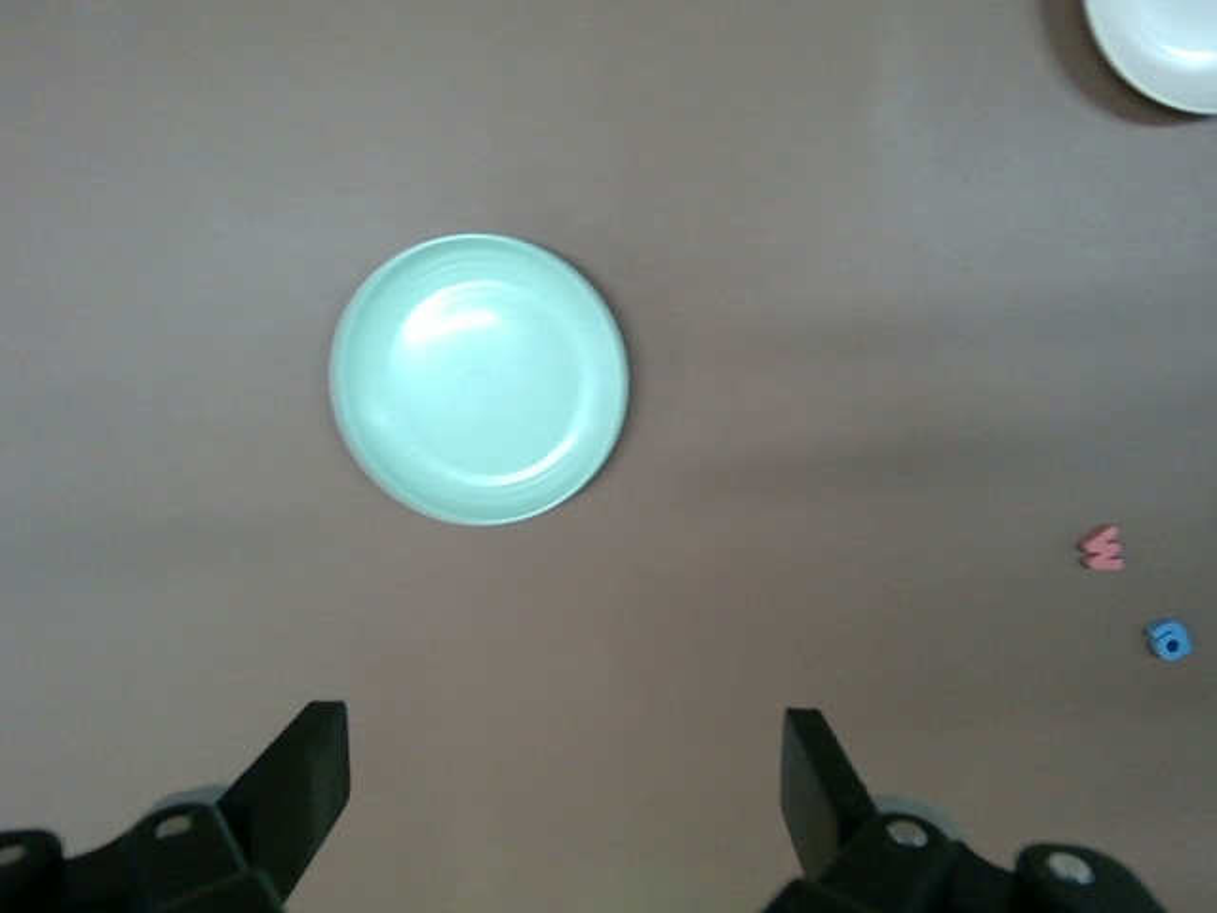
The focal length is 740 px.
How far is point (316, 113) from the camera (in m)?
0.491
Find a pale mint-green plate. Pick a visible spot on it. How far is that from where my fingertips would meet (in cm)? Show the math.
Where the fingertips would meet: at (568, 743), depth ≈ 16.4 cm
Pale mint-green plate: at (480, 375), depth ≈ 52.5 cm
Ahead = object depth − fingertip depth = 52.5 − 16.4 = 36.1 cm
Right of the fingertips ≈ -8.5 cm
Down from the fingertips ≈ -12.6 cm
Straight-line distance = √(ahead² + right² + down²) = √(36.1² + (-8.5)² + (-12.6)²) = 39.2 cm
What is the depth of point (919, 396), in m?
0.537
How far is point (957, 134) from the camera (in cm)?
49.7
